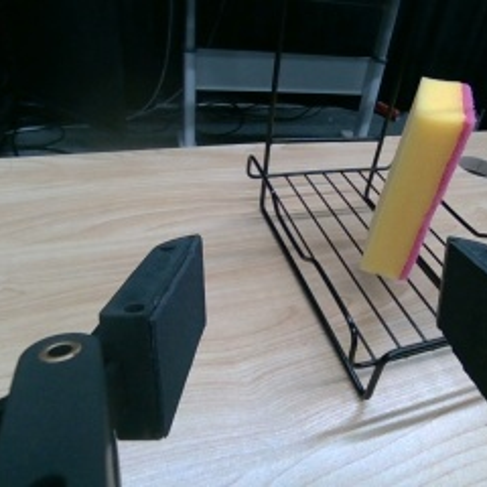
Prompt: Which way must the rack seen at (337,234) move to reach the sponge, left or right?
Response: Right.

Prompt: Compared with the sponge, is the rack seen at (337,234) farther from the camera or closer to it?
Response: Farther.

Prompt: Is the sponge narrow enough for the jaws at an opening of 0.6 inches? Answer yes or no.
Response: No.

